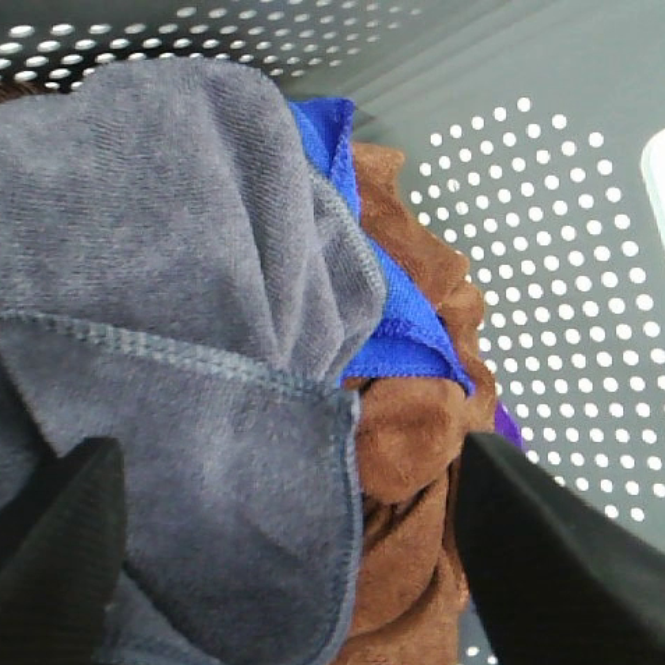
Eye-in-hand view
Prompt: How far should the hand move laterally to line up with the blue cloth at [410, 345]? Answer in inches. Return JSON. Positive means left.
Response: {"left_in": -1.7}

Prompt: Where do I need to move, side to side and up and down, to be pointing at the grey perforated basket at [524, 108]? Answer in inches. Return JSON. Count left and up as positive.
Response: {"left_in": -3.6, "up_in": 1.9}

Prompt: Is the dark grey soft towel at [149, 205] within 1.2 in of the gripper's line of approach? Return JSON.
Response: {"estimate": false}

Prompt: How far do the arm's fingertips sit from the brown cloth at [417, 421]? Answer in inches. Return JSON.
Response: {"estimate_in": 4.7}

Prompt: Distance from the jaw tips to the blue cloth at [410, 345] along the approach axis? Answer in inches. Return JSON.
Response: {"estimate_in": 4.2}

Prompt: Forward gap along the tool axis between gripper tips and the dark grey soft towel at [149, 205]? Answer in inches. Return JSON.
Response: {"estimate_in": 2.8}

